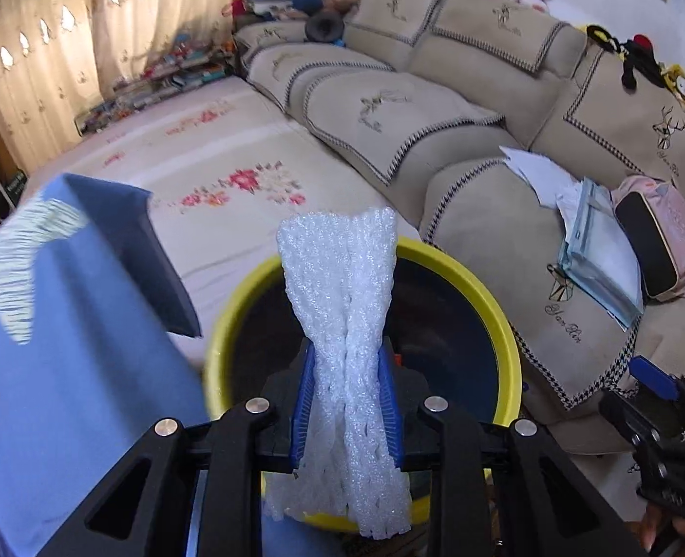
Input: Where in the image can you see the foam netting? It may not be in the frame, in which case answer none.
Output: 344,326
